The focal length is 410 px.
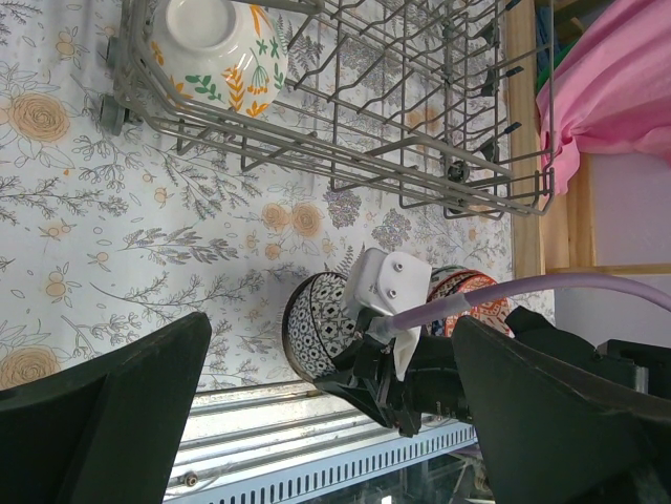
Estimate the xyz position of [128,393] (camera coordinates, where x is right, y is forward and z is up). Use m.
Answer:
(-0.048, 0.093, -0.031)

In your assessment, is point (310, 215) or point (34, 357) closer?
point (34, 357)

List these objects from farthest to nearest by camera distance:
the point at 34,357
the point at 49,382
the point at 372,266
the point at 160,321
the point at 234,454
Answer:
1. the point at 234,454
2. the point at 160,321
3. the point at 34,357
4. the point at 372,266
5. the point at 49,382

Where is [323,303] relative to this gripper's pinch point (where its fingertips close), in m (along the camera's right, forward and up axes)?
(-0.009, 0.217, -0.022)

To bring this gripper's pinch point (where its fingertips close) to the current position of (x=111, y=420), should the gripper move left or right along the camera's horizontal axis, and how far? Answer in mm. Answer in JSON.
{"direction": "left", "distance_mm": 45}

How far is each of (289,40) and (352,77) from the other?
9.6 centimetres

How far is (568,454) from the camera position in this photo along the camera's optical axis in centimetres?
7.5

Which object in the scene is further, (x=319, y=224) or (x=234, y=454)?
(x=319, y=224)

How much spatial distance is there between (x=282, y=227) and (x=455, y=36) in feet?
1.46

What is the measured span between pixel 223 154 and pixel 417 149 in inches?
11.86

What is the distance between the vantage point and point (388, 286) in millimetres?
239

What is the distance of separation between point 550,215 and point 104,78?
0.80m

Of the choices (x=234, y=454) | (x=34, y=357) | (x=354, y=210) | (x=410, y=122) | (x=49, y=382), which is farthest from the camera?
(x=410, y=122)

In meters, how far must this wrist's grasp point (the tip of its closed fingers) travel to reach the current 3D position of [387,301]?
0.09

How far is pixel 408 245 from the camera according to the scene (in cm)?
57.4

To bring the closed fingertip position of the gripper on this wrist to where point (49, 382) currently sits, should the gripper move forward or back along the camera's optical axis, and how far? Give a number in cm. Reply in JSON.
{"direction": "back", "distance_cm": 6.9}

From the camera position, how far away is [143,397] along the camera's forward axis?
9.9 cm

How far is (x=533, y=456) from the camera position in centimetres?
8.9

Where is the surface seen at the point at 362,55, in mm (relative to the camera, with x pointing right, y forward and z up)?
(33, 544, 273)

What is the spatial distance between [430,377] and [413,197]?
32.4 centimetres

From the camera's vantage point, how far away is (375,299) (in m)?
0.23

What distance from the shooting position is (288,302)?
1.284 ft

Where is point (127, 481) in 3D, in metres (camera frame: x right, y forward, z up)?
(-0.049, 0.093, -0.051)

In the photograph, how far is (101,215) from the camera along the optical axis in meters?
0.35

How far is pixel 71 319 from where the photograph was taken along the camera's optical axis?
0.33 m

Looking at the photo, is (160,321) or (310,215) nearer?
(160,321)

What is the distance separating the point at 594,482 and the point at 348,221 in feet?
1.48
